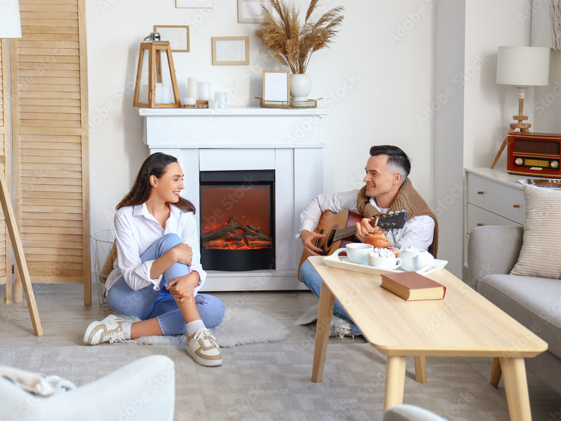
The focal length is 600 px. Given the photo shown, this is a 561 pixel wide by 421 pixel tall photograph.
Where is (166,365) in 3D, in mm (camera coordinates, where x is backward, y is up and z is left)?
(-1219, -316, 234)

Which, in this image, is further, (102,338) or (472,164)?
(472,164)

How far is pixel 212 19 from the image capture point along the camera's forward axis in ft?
12.2

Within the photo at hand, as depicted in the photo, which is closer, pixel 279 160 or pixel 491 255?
pixel 491 255

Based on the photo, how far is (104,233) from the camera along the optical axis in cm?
378

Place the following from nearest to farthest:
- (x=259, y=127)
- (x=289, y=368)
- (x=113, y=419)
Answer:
1. (x=113, y=419)
2. (x=289, y=368)
3. (x=259, y=127)

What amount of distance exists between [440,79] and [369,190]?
132 cm

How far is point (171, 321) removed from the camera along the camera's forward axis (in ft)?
9.22

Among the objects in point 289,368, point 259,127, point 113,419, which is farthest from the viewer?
point 259,127

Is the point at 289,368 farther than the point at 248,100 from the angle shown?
No

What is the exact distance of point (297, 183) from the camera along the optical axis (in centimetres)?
357

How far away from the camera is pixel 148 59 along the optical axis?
3510mm

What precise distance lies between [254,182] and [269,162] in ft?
0.52

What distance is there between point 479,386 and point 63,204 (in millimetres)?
2367

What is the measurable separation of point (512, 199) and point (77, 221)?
92.4 inches

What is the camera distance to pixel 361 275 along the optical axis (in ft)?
6.88

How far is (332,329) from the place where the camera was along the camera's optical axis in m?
2.85

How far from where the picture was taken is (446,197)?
3813mm

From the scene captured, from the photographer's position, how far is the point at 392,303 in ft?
5.83

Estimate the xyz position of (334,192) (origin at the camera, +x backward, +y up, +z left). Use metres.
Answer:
(-3.99, 0.12, -0.36)

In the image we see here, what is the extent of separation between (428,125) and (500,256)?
1629mm

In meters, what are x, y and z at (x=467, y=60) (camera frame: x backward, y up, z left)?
(-3.50, 0.88, -1.10)

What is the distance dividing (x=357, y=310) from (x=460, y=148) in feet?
7.15
